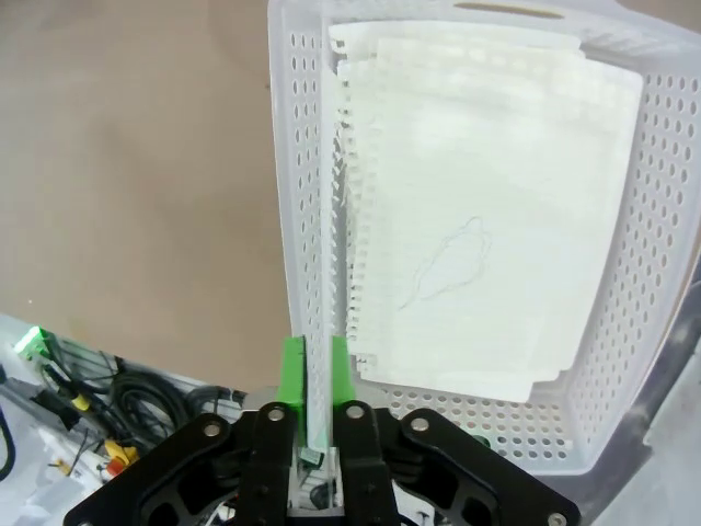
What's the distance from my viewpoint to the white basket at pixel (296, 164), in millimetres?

about 189 mm

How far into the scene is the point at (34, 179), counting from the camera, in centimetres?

about 31.8 cm

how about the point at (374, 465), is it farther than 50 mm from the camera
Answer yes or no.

yes

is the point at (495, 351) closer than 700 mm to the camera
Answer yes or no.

yes

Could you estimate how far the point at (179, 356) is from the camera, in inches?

about 14.7 in

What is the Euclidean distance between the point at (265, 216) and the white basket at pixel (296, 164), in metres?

about 0.098 m

